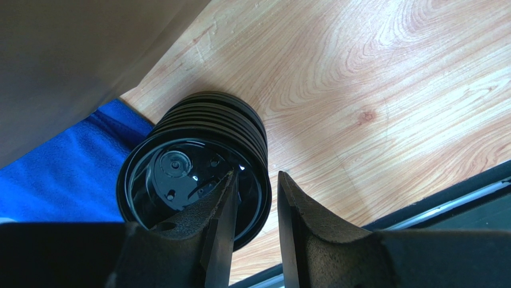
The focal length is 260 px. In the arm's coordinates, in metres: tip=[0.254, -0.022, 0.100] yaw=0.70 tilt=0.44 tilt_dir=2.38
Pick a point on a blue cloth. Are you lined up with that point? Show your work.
Blue cloth: pixel (57, 183)
Going straight down, the gripper lands at: (258, 177)
Offset right in the image ≈ -0.184 m
Offset up in the image ≈ -0.049 m
Image right, in the arm's axes = (cos(yaw), sin(yaw)) = (cos(0.70), sin(0.70)) = (0.765, 0.644)
Image up, in the arm's axes = (-sin(yaw), cos(yaw)) = (-0.644, 0.765)
Move = offset right · image right + offset up · image up = -0.184 · (0.765, 0.644) + (-0.049) · (-0.644, 0.765) = (-0.109, -0.156) m
Target = tip + move = (0.254, -0.022) + (-0.109, -0.156) = (0.145, -0.178) m
Length of the move = √((-0.109)² + (-0.156)²) = 0.190 m
Lined up (within 0.02 m)? 0.190 ≥ 0.02, so no
